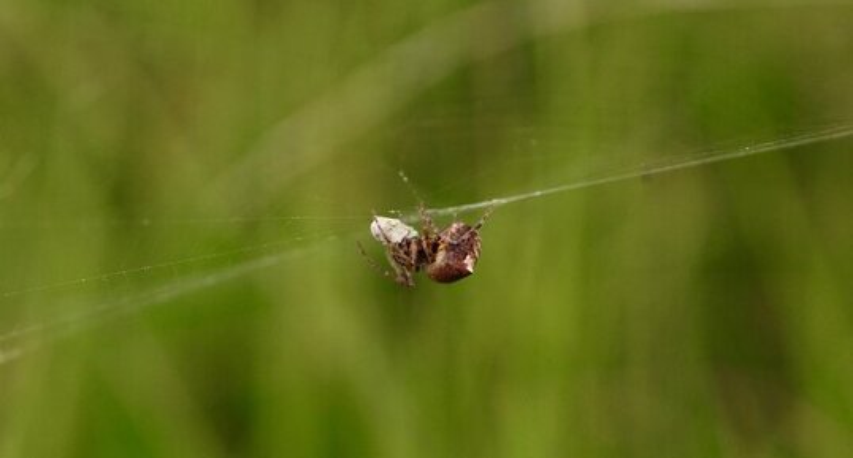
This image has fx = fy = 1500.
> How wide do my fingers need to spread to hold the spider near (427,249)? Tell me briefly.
Just about 0.8 centimetres.
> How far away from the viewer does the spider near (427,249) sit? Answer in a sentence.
Its depth is about 16.2 centimetres.
